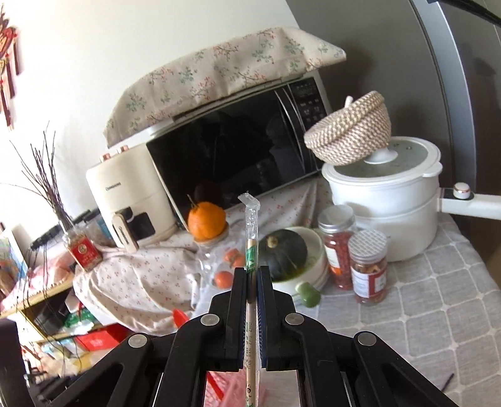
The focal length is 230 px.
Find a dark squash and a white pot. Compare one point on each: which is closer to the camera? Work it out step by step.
Dark squash: pixel (282, 249), depth ≈ 37.9 cm
White pot: pixel (399, 202), depth ≈ 29.8 cm
Comparison: 29.8 < 37.9
Closer: white pot
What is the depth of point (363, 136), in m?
0.314
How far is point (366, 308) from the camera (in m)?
0.315
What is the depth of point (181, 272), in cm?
60.5
